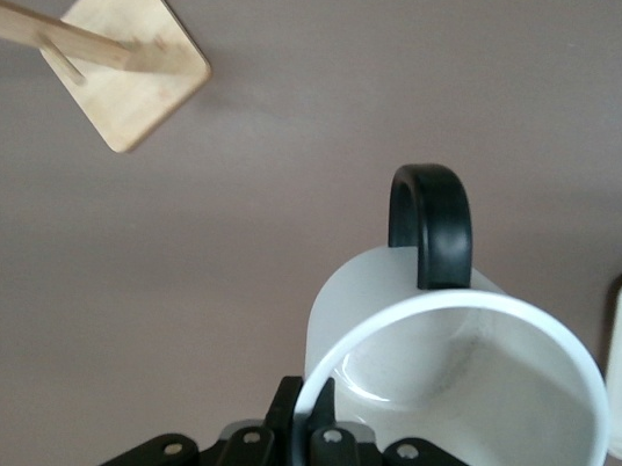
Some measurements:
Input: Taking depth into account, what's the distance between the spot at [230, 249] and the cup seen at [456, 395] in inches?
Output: roughly 15.7 in
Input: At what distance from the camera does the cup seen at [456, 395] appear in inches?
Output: roughly 7.7 in
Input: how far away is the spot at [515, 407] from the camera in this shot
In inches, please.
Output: roughly 6.5 in
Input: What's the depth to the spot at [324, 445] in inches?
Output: roughly 4.4 in
